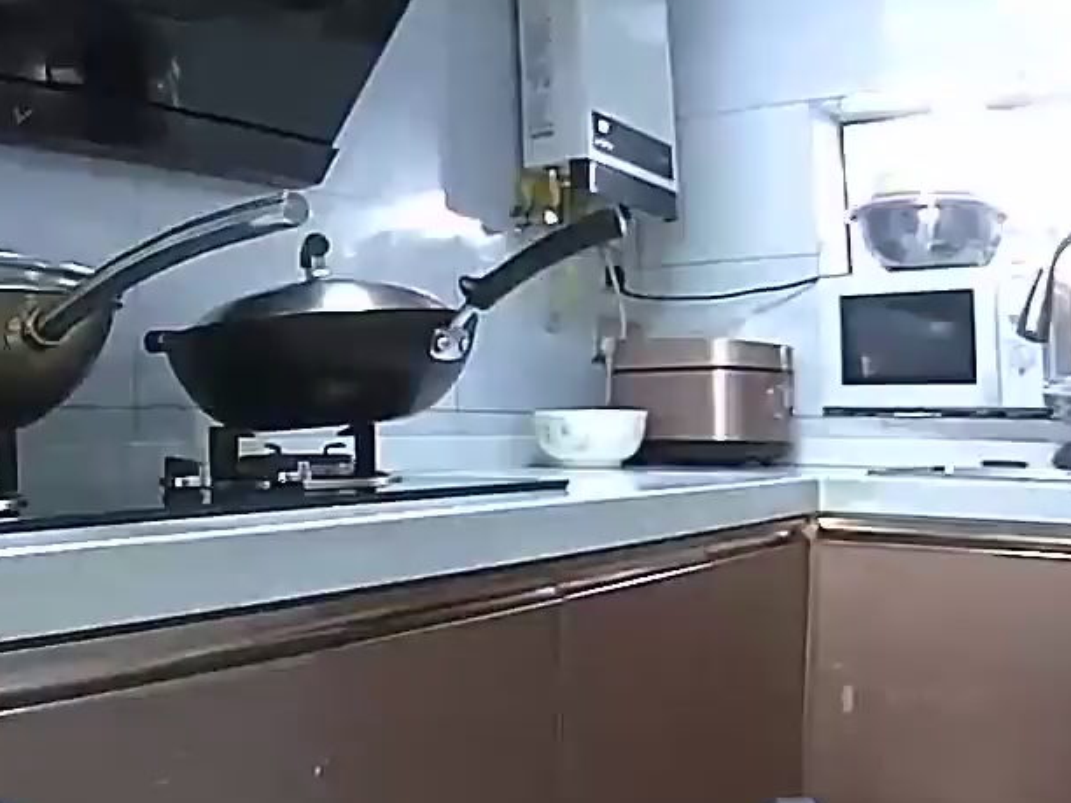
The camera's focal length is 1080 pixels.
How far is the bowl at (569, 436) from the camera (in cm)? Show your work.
Real size ≈ 16.7 cm
Edge pixels: (534, 438), (641, 438)
Apparent size = 641 − 534 = 107 px
Distance from the camera = focal length × real size ÷ apparent size = 1080 × 16.7 ÷ 107 = 168.6 cm
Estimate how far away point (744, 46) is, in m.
1.901
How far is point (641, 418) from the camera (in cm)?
165.3
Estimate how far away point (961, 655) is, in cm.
119.5
